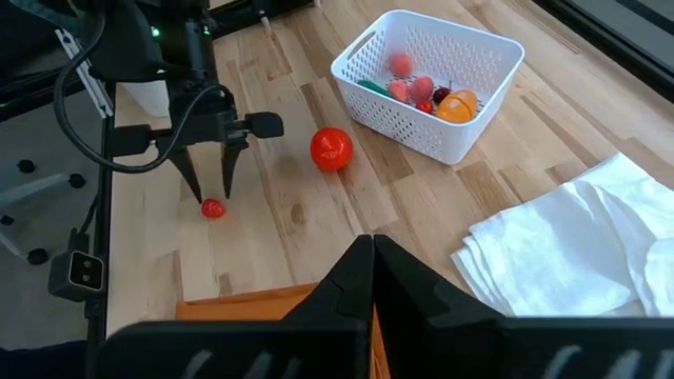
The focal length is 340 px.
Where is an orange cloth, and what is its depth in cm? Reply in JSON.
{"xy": [263, 305], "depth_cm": 36.1}
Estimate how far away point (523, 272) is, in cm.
33.5
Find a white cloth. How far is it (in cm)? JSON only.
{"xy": [570, 256], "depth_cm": 33.3}
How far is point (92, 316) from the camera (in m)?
0.39
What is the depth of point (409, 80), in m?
0.51
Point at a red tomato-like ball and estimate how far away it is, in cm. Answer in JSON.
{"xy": [331, 141], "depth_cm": 42.2}
